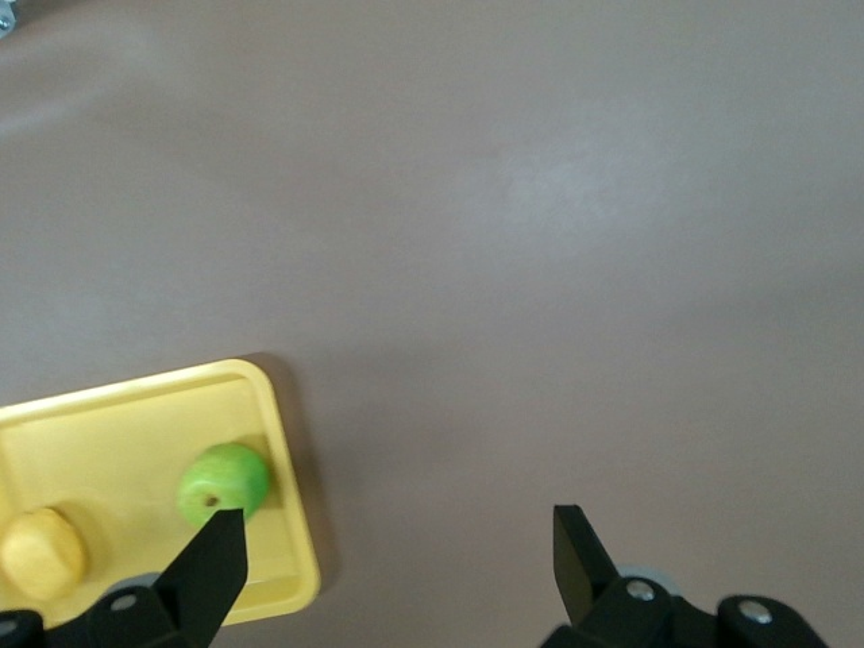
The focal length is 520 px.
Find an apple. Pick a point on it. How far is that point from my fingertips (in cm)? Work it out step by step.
Where the fingertips would meet: at (400, 516), depth ≈ 16.4 cm
Apple: at (222, 483), depth ≈ 47.1 cm
Forward = object depth - fingertip depth = 47.1 - 16.4 = 30.7 cm
Right of the fingertips ≈ -18.2 cm
Down from the fingertips ≈ 8.3 cm
Distance = √(forward² + right² + down²) = √(30.7² + (-18.2)² + 8.3²) = 36.6 cm
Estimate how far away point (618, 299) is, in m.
0.51
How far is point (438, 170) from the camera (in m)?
0.50
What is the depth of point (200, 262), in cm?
51.7
